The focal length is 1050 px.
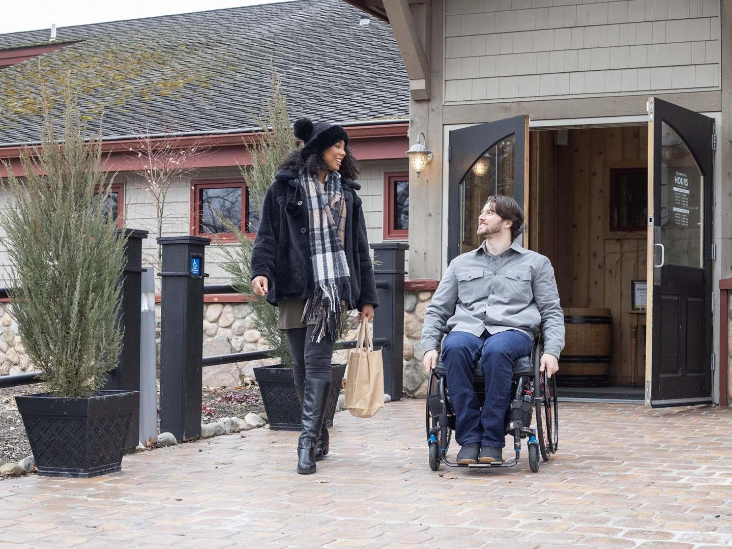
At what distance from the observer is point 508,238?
5.21m

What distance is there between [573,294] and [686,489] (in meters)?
6.52

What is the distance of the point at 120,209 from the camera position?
39.2ft

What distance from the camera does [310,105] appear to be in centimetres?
1201

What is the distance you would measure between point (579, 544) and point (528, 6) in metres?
5.96

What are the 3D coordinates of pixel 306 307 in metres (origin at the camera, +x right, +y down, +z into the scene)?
(-0.28, 0.15, 4.91)

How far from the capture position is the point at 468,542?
3.42 metres

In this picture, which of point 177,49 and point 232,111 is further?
point 177,49

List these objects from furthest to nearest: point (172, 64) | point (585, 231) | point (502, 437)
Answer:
1. point (172, 64)
2. point (585, 231)
3. point (502, 437)

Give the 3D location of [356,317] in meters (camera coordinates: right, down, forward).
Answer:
(-0.09, 0.41, 9.94)

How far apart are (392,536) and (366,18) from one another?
1303cm

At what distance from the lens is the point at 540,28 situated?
27.7 feet

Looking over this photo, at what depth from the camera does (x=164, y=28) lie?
1746 centimetres

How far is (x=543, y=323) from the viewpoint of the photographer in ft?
16.5

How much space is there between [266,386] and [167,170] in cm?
550

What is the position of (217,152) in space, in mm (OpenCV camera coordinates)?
(-1635, -1343, 11495)

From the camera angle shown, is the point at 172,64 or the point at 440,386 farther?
the point at 172,64

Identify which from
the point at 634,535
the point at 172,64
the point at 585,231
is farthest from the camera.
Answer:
the point at 172,64

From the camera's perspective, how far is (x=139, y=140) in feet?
38.2

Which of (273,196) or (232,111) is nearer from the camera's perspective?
(273,196)

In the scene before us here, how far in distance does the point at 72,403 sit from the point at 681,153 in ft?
16.4

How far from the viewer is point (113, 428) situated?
4767mm

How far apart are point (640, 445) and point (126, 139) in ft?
25.4
